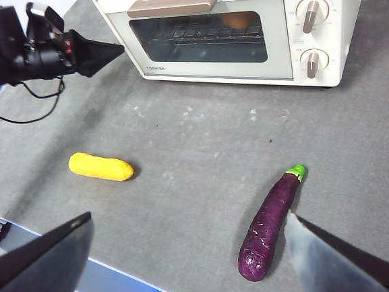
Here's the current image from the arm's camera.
**Question:** How far should I advance the hand so its fingertips are level with the potato at pixel (238, 20), in cm? Answer in a sentence.
**Answer:** Projected onto the approach axis, the distance from the fingertips to the potato at pixel (238, 20) comes to 34.3 cm.

**Question:** Would you say the potato at pixel (238, 20) is left or right of the gripper? Answer in a sentence.
**Answer:** In this image, the potato at pixel (238, 20) sits on the gripper's right.

**Question:** For the potato at pixel (238, 20), give the up-or-down offset from the gripper's boresight in the wrist image. Give it in cm. Answer in a sentence.
**Answer:** Viewed through the wrist-mounted camera, the potato at pixel (238, 20) is displaced vertically from the gripper's boresight by 10.0 cm up.

